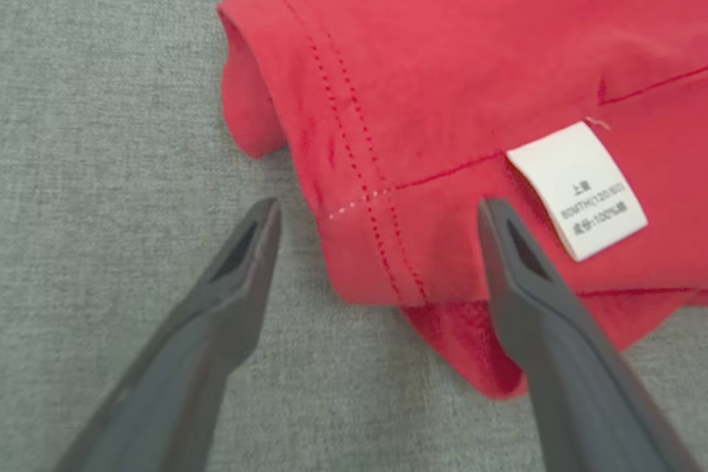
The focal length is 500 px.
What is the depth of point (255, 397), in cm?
10.6
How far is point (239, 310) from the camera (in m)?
0.078
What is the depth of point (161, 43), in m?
0.134
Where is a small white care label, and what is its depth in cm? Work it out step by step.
Pixel: (562, 162)
Endpoints: (546, 136), (614, 242)
Size in pixels = sqrt((614 - 546)^2 + (242 - 136)^2) = 126 px
Real size: about 3.0 cm
Depth = focal length * real size / size in pixels = 500 * 3.0 / 126 = 11.9 cm
